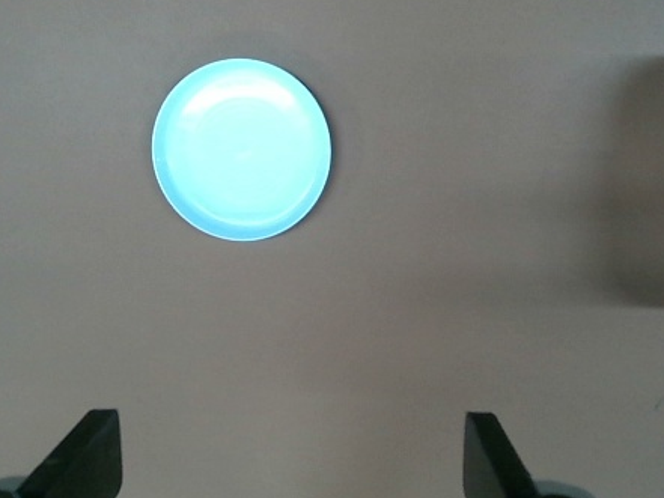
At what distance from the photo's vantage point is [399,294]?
0.630 meters

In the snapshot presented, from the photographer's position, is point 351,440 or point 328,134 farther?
point 351,440

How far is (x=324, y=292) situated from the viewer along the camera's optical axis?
63.5 cm

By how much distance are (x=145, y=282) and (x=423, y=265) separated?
12.01 inches

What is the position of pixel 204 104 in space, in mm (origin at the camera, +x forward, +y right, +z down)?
(593, -132, -149)

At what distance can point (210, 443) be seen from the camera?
0.680 meters

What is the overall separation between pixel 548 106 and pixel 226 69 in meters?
0.327

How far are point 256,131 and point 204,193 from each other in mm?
87

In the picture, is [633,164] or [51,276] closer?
[633,164]

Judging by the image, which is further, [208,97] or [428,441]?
[428,441]

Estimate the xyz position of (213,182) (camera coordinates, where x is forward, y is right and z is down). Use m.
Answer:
(0.612, -0.125, -0.070)

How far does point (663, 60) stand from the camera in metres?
0.566

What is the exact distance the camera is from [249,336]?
65.1 centimetres

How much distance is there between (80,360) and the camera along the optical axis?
26.34 inches

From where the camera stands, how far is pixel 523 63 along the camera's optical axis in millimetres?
575

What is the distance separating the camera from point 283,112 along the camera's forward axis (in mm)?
591

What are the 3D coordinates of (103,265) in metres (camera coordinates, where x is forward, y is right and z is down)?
(0.644, -0.253, 0.018)

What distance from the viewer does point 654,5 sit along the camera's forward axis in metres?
0.556

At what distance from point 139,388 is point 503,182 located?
0.464m

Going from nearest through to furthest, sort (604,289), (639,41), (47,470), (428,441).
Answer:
(47,470), (639,41), (604,289), (428,441)

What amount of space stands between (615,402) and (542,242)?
197 mm

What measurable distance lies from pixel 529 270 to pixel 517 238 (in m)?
0.037

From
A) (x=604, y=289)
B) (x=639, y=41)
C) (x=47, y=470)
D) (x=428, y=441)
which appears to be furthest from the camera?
(x=428, y=441)
